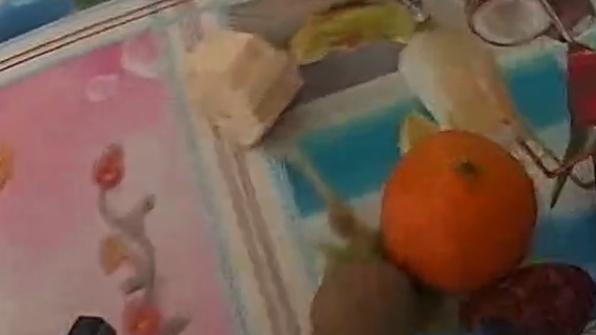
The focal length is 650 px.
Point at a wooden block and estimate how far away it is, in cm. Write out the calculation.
Location: (243, 83)
Opposite edges: (181, 52), (284, 111)
Size in the image = √((284 − 181)² + (111 − 52)²) = 119 px
Actual size ≈ 2.9 cm
Depth = focal length × actual size ÷ size in the image = 650 × 2.9 ÷ 119 = 15.8 cm
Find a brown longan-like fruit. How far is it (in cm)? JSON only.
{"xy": [365, 312], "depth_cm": 12.2}
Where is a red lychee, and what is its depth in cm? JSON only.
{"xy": [528, 303], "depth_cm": 12.2}
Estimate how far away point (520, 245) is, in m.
0.126
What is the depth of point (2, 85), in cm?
19.2
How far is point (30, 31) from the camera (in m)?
0.204
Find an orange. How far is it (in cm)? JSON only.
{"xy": [457, 210], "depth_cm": 12.1}
